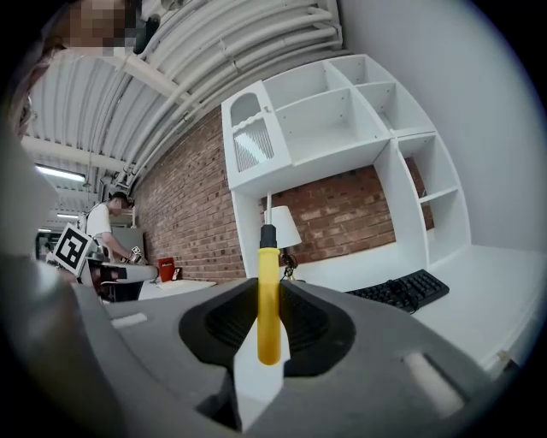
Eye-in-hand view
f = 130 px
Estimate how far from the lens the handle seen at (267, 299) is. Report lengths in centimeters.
Somewhere near 9.9 cm.
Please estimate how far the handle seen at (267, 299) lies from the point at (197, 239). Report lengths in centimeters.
Just about 118.7 cm.
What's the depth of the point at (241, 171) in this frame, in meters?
The camera is 0.547 m from the point at (241, 171).
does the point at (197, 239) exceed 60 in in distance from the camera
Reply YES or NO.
NO
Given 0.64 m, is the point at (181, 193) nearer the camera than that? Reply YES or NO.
NO
